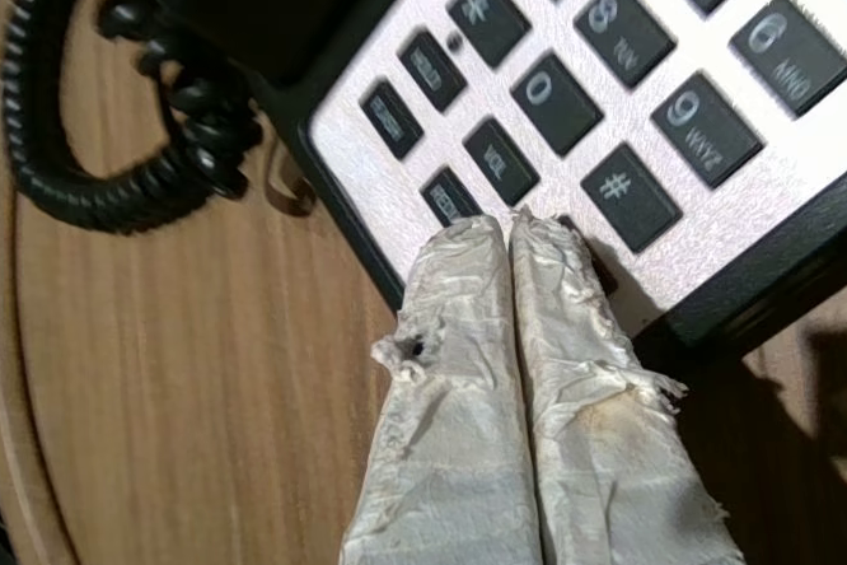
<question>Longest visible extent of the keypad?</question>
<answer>About 1.5 cm</answer>
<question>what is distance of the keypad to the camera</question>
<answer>About 12.4 cm</answer>
